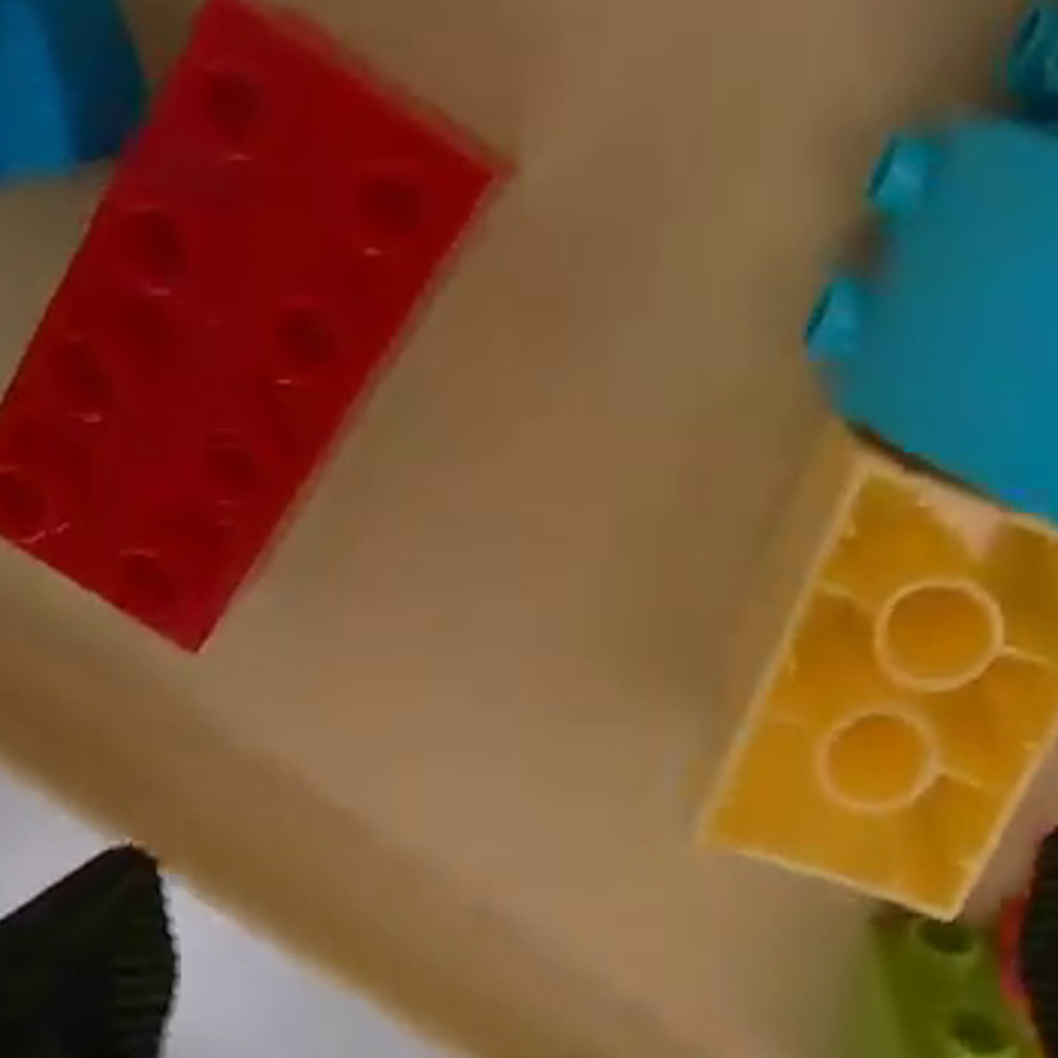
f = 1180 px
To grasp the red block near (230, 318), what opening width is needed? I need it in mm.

32

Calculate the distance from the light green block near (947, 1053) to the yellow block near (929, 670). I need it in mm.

54

